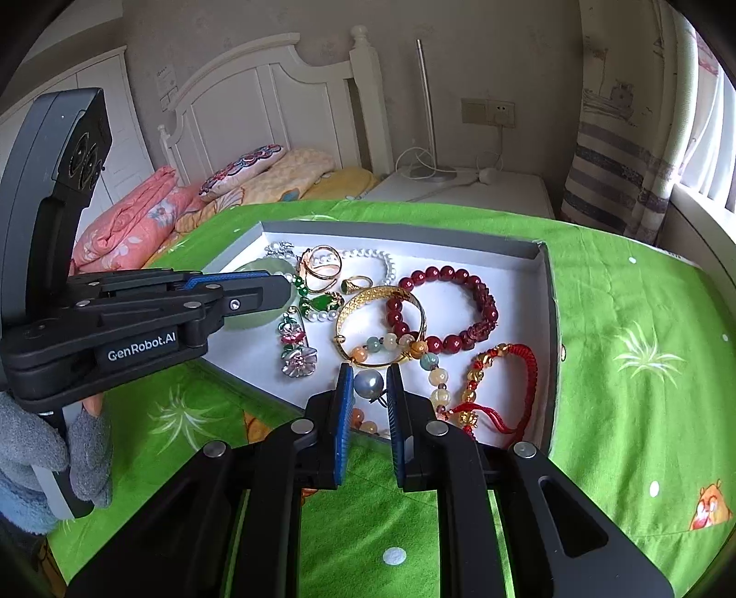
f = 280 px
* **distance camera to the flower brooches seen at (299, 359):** 0.163 metres
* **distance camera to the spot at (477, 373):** 0.144 metres
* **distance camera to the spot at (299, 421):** 0.079 metres
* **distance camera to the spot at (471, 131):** 0.762 metres
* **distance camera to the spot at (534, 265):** 0.194 metres
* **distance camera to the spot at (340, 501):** 0.113 metres
